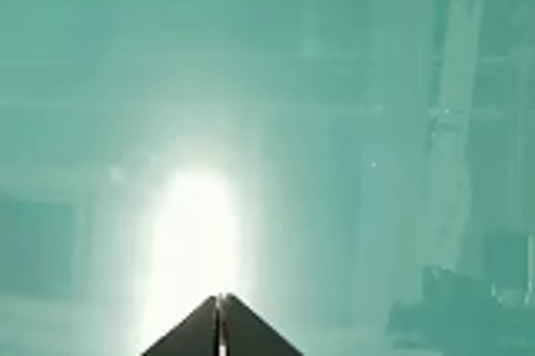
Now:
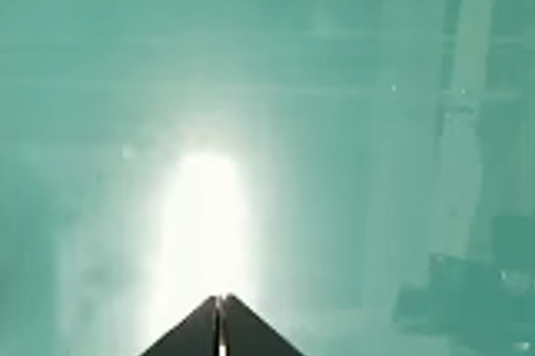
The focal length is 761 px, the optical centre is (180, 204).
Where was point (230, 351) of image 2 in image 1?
on the gripper
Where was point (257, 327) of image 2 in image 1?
on the gripper
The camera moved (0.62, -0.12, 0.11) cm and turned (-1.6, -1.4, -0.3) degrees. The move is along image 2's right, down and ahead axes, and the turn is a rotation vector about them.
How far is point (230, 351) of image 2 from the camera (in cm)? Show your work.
In image 1: it moves with the camera, so can't triangulate
Estimated depth ≈ 14.5 cm
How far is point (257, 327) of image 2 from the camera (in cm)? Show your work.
In image 1: it moves with the camera, so can't triangulate
Estimated depth ≈ 14.9 cm
